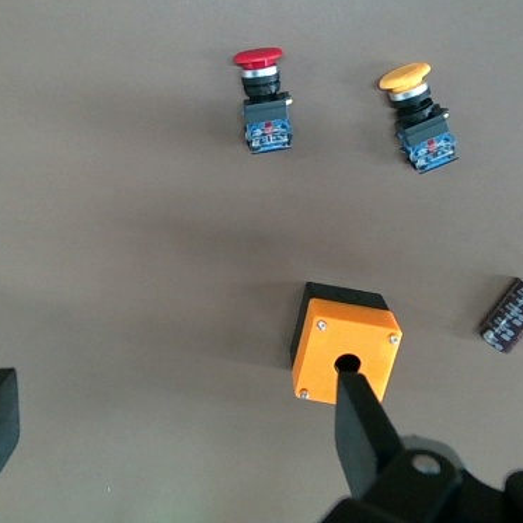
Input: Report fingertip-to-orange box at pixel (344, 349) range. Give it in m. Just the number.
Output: 0.305
